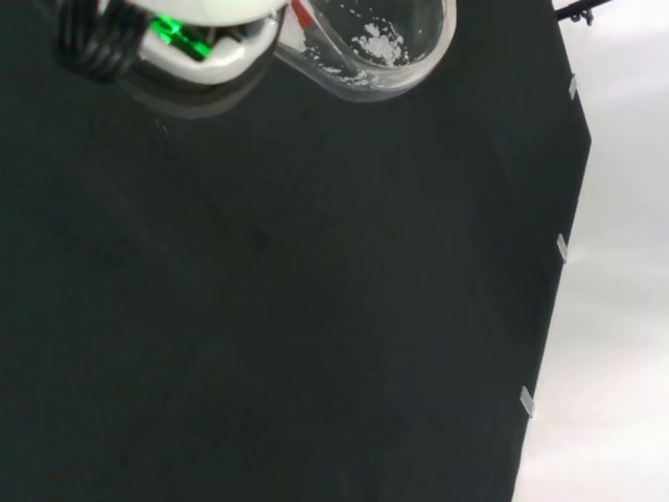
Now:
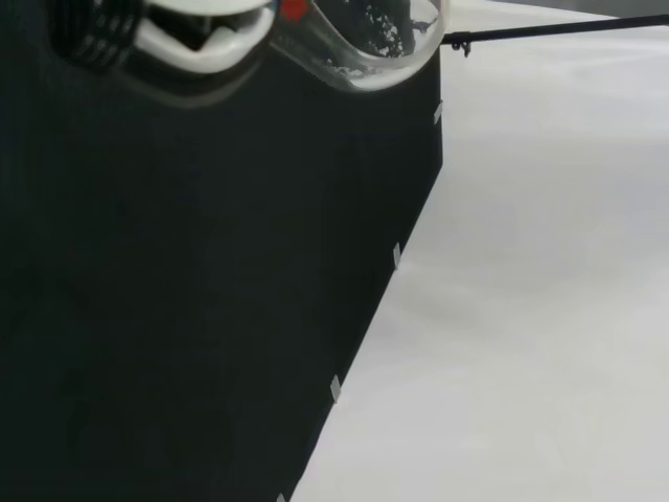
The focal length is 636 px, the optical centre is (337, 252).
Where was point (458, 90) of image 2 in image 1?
[589, 61]
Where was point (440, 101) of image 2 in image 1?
[572, 75]
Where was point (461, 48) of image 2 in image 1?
[582, 18]
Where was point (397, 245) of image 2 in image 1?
[560, 236]
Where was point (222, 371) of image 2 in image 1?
[398, 396]
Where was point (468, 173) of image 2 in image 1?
[623, 142]
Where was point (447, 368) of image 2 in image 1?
[652, 357]
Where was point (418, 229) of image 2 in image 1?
[580, 215]
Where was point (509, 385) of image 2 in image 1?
out of view
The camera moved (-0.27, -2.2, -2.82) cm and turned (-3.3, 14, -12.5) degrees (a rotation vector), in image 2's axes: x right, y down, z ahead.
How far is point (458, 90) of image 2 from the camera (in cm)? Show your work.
Match in image 1: (589, 61)
Lens distortion: small
Without the rotation = (589, 61) rotated by (3.3, -14, 12.5) degrees = (462, 75)
Shift in y = 75 − 90 = -15 px
Pixels from centre = 75 − 252 = -177 px
Depth = (focal length × move down − pixels from centre × move ahead) / shift = (636 × (-2.2) − (-177) × (-2.82)) / (-15) = (-1399.2 − 499.14) / (-15) = -1898.34 / (-15) = 126.6 cm
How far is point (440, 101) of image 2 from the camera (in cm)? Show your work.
Match in image 1: (572, 75)
Lens distortion: small
Without the rotation = (572, 75) rotated by (3.3, -14, 12.5) degrees = (445, 84)
Shift in y = 84 − 101 = -17 px
Pixels from centre = 84 − 252 = -168 px
Depth = (focal length × move down − pixels from centre × move ahead) / shift = (636 × (-2.2) − (-168) × (-2.82)) / (-17) = (-1399.2 − 473.76) / (-17) = -1872.96 / (-17) = 110.2 cm
